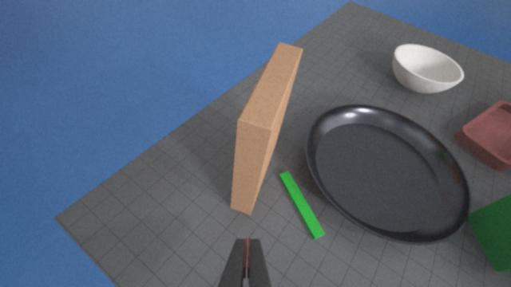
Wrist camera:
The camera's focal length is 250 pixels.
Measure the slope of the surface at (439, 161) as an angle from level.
about 43 deg
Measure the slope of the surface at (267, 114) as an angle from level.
about 0 deg
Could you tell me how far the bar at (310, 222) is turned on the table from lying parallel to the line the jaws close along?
about 66 deg
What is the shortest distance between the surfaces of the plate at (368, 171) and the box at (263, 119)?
about 2.5 cm
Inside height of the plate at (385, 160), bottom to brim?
about 1.5 cm
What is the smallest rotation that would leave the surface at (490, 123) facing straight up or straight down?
about 0 deg
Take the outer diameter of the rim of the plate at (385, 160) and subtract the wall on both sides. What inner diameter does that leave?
about 14.6 cm
